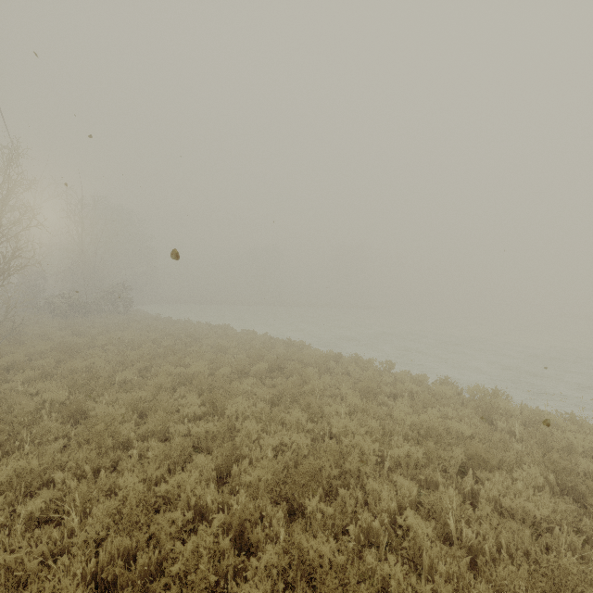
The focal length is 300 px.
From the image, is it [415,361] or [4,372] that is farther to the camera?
[415,361]

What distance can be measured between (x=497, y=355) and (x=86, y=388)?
773 inches

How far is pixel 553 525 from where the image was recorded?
3.83 metres

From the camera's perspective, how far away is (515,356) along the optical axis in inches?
674

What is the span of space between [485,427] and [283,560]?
16.7 ft

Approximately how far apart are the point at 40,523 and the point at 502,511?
6.32m

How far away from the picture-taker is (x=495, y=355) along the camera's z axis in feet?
56.5

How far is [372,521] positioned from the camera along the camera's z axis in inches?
155

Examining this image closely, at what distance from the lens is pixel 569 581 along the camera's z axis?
118 inches

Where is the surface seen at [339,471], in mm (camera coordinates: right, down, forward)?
(708, 2869, 4871)

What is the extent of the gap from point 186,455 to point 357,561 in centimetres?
305

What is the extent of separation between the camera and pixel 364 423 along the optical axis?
6516 mm

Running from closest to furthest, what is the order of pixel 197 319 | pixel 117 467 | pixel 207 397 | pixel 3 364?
pixel 117 467 < pixel 207 397 < pixel 3 364 < pixel 197 319

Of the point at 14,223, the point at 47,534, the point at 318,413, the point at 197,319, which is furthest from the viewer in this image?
the point at 197,319

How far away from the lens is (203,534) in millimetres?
3178

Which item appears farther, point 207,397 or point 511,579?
point 207,397

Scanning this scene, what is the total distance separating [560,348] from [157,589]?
84.9 feet

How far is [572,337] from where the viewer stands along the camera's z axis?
27.3 meters

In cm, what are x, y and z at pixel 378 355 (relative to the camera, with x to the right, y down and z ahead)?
(449, 322, 1623)

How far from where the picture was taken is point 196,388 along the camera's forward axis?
27.3 ft

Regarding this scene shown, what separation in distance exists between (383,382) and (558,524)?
5479 mm

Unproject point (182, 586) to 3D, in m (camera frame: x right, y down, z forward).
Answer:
(-1.18, 3.03, 3.09)

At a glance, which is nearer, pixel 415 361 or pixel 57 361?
pixel 57 361
